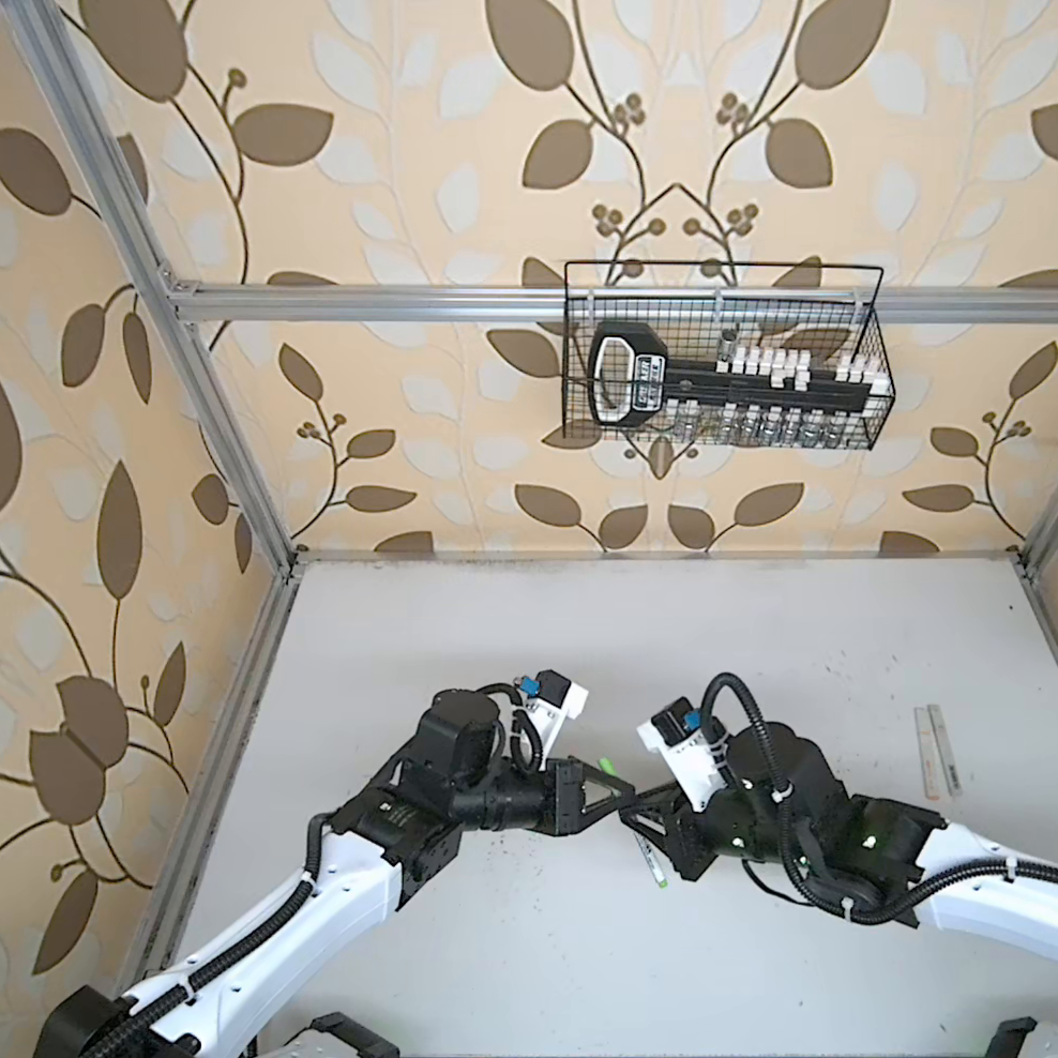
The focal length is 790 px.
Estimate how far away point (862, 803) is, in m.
0.625
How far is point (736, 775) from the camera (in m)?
0.600
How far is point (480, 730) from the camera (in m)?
0.634
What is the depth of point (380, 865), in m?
0.563
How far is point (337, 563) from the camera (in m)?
1.247
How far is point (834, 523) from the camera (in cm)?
122.9
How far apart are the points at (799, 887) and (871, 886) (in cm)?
5.5
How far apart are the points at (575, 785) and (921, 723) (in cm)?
54.4
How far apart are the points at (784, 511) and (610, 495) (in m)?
0.269
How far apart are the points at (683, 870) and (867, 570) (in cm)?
72.0
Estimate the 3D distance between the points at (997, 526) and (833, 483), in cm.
28.1
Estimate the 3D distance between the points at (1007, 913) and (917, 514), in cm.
81.7
